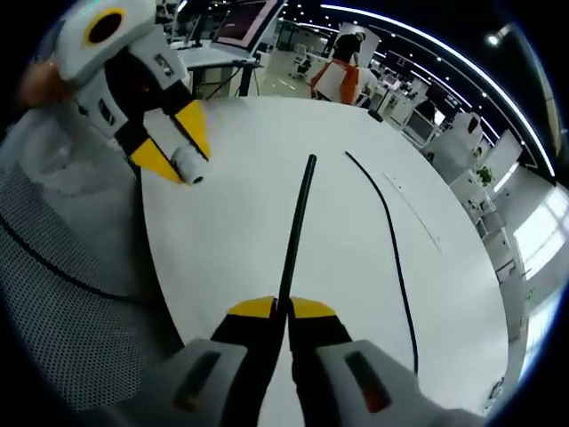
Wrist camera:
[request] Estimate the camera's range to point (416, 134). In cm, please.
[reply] 187.0 centimeters.
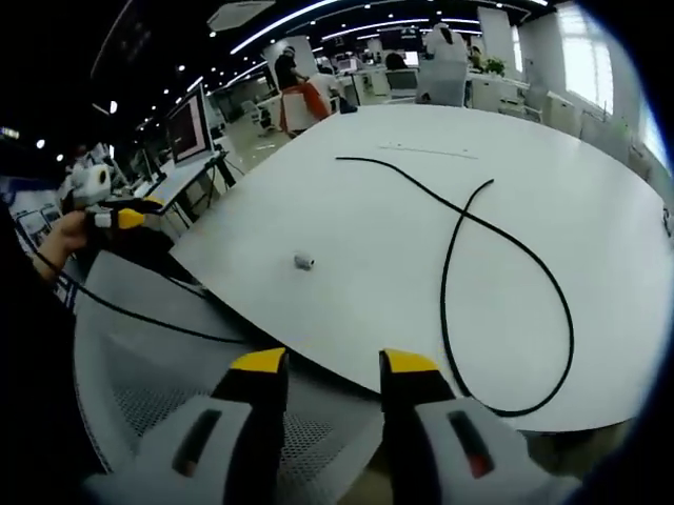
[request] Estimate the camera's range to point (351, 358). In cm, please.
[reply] 24.6 centimeters.
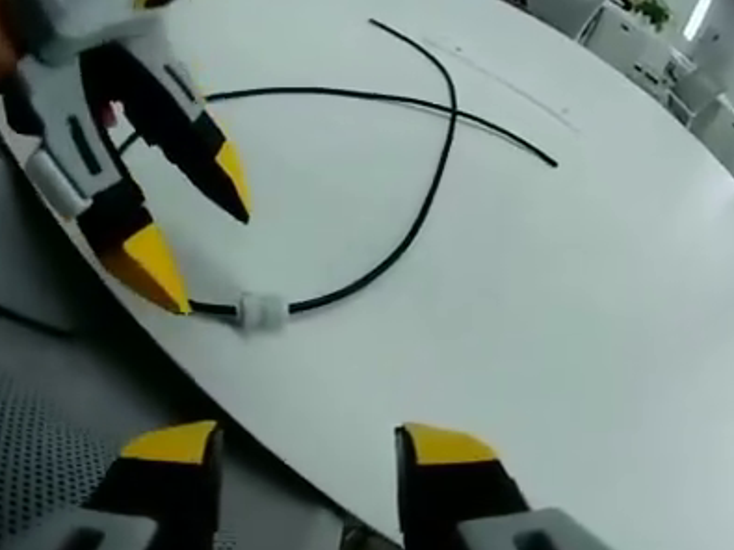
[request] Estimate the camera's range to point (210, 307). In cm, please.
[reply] 23.5 centimeters.
